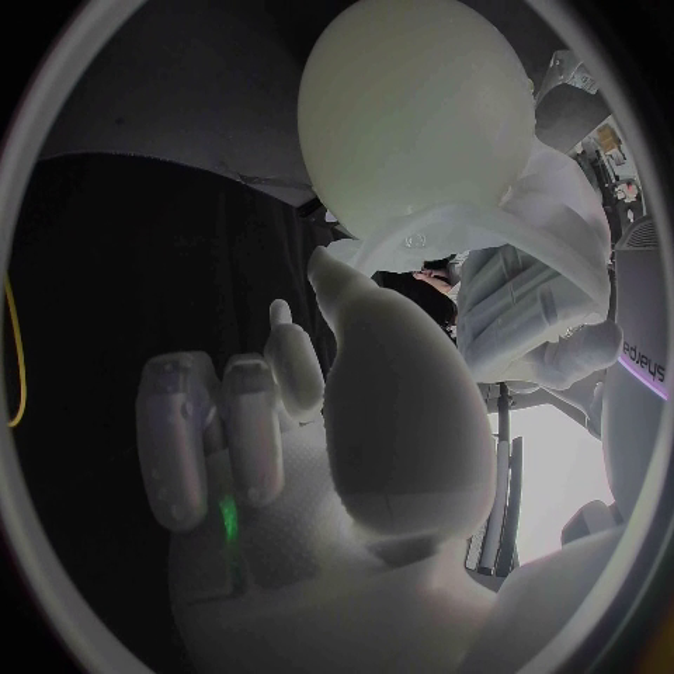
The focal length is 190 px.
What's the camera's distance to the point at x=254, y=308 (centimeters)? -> approx. 58.4 cm
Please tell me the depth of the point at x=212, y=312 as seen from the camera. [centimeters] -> approx. 44.2 cm
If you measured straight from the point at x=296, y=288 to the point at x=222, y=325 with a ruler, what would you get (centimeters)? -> approx. 38.7 cm
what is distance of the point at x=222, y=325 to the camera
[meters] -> approx. 0.472 m
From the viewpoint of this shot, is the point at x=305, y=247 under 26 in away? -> no
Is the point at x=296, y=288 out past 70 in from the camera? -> no
